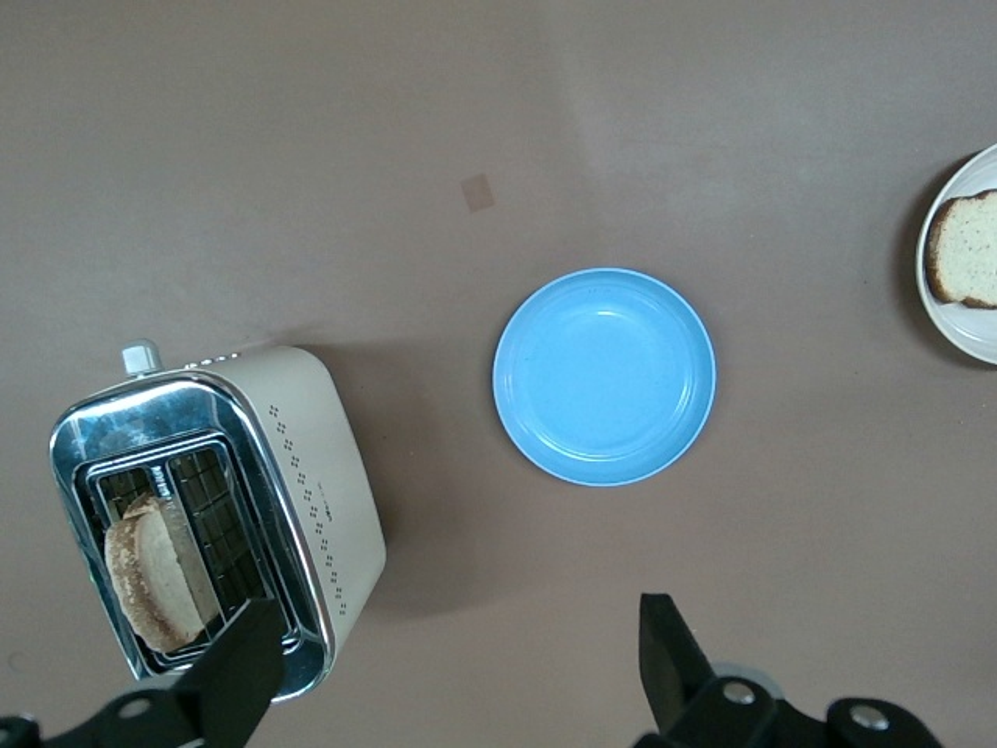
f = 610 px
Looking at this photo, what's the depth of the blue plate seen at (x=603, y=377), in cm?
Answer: 55.9
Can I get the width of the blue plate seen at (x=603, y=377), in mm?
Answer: 200
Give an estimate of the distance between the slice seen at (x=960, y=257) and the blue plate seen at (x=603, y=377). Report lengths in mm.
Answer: 325
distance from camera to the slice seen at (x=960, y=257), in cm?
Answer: 52.1
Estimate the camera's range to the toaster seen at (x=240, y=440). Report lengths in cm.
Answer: 39.9
